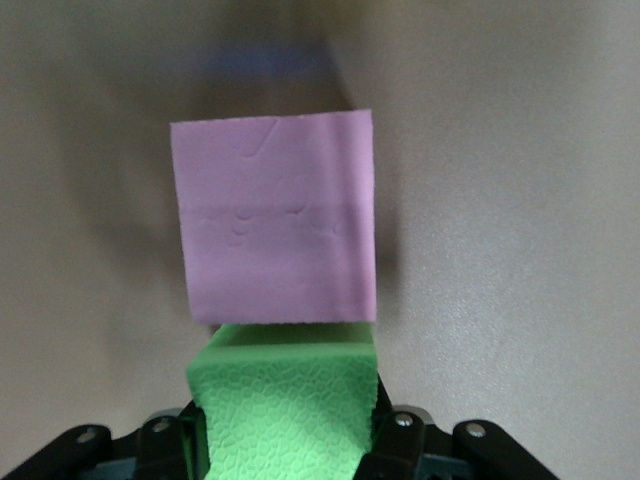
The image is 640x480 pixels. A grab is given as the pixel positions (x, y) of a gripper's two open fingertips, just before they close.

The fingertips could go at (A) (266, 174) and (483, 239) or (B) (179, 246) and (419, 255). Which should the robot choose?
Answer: B

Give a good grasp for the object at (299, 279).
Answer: [[266, 326], [284, 89]]

